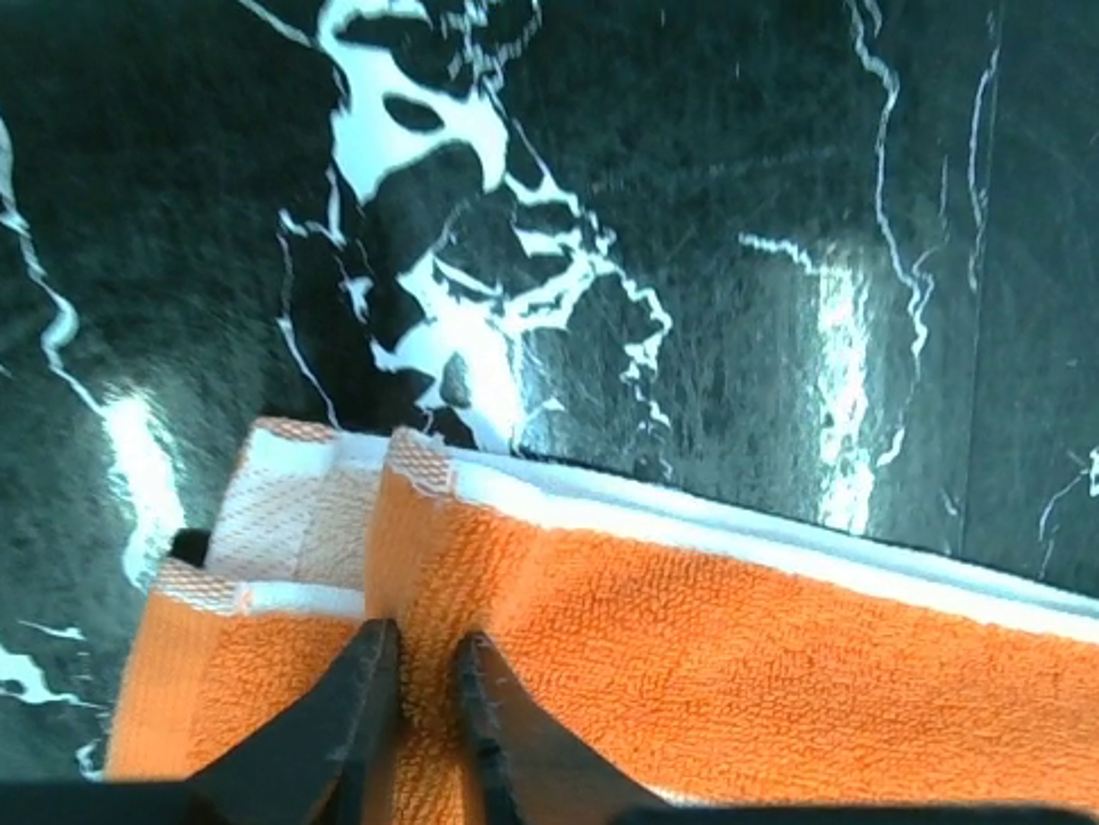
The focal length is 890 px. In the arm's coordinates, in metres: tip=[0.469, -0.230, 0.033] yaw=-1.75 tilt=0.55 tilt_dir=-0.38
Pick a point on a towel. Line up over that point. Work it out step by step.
Towel: at (746, 658)
Where the gripper would land: (429, 651)
Gap right in the picture ≈ 0.059 m
Gap up in the picture ≈ -0.006 m
Picture right, in the arm's axes = (cos(yaw), sin(yaw)) = (cos(-1.75), sin(-1.75)) = (-0.178, -0.984)
Picture up, in the arm's axes = (-sin(yaw), cos(yaw)) = (0.984, -0.178)
Move = gap right × picture right + gap up × picture up = 0.059 × (-0.178, -0.984) + (-0.006) × (0.984, -0.178) = (-0.016, -0.057) m
New position = tip + move = (0.469, -0.230) + (-0.016, -0.057) = (0.453, -0.287) m
Length of the move = √((-0.016)² + (-0.057)²) = 0.059 m
Lined up to begin with (within 0.02 m)? 0.059 ≥ 0.02, so no
